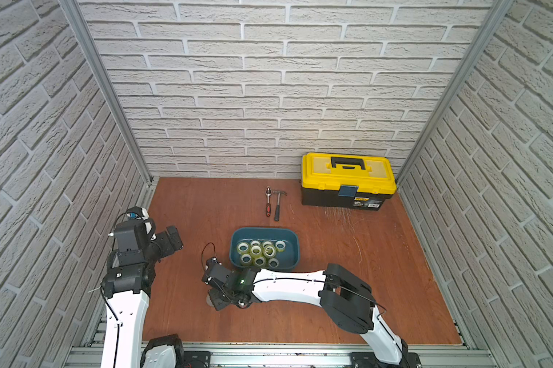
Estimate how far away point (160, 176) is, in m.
1.260
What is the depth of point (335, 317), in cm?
51.5
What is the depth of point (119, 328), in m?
0.444
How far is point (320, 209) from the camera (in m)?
1.125
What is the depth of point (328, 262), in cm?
97.0
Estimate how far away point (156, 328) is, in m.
0.824
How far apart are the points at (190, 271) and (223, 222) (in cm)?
23.9
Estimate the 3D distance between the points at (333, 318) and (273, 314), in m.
0.369
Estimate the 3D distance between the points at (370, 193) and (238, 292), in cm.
65.6
